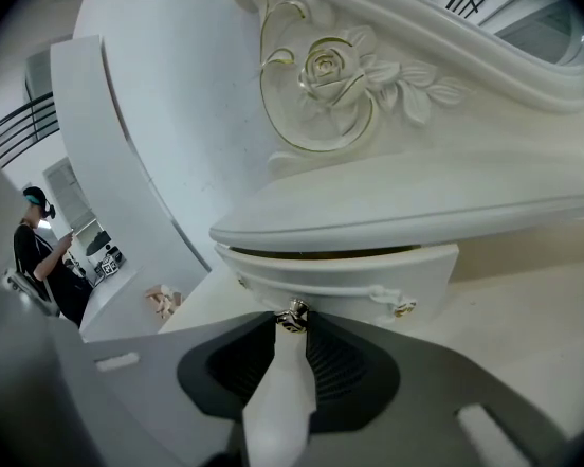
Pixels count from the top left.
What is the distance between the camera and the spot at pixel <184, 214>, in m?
Maybe 0.56 metres.

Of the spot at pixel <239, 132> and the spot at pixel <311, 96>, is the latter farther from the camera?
No.

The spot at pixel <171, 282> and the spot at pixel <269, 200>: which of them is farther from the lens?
The spot at pixel <171, 282> is farther.

